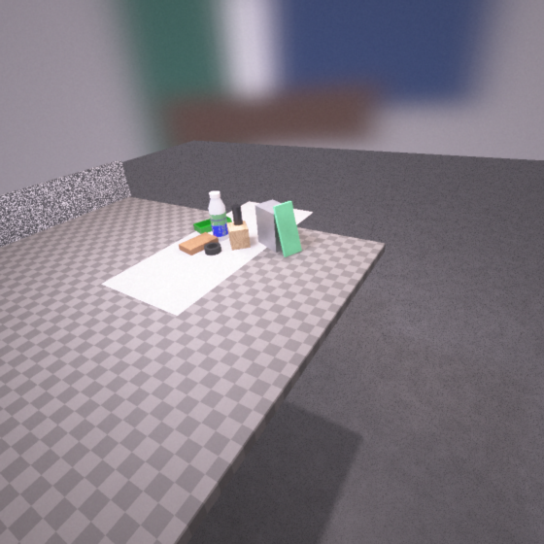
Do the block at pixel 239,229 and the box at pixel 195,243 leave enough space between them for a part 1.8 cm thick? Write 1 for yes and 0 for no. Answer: 1
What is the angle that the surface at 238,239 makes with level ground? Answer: roughly 90 degrees
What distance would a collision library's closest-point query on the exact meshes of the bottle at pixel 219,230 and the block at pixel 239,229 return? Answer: roughly 1.6 cm
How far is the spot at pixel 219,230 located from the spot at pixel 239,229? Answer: roughly 9.5 cm
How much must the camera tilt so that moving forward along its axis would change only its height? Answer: roughly 59 degrees
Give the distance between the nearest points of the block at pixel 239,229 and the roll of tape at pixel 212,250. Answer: roughly 2.9 cm
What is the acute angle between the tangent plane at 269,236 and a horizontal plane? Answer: roughly 90 degrees
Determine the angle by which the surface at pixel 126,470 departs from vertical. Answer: roughly 90 degrees
